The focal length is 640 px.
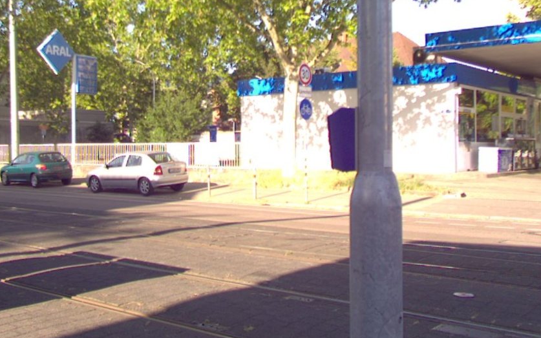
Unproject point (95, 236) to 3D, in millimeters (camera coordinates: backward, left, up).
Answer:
(-9667, 2679, -1007)

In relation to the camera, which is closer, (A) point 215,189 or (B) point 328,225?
(B) point 328,225

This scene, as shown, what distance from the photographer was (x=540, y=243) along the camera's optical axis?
9490 mm

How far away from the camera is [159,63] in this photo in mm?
55288

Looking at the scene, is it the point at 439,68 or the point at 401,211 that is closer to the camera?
the point at 401,211

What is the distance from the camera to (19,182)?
25704 mm

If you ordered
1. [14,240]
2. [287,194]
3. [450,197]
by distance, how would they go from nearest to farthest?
[14,240] < [450,197] < [287,194]

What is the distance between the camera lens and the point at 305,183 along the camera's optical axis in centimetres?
2104

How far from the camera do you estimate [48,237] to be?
9.47 metres

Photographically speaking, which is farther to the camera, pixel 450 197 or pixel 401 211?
pixel 450 197

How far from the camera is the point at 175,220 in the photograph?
12038mm

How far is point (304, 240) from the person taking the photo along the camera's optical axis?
30.6 ft

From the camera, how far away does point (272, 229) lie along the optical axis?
10791mm

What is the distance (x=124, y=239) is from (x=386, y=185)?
38.7ft

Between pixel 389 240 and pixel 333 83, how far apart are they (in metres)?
17.1

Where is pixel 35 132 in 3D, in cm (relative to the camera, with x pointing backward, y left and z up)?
(-5123, 1937, 289)

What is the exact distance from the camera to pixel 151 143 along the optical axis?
33.0 metres

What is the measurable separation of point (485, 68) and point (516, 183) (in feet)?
30.3

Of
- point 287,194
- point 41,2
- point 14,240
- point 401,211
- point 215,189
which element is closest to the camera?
point 14,240

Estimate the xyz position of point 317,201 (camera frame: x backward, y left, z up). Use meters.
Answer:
(-18.25, -1.27, -0.88)

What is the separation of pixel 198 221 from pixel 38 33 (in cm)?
2228

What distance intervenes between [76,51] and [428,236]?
96.1 feet

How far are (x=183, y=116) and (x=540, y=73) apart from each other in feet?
56.6
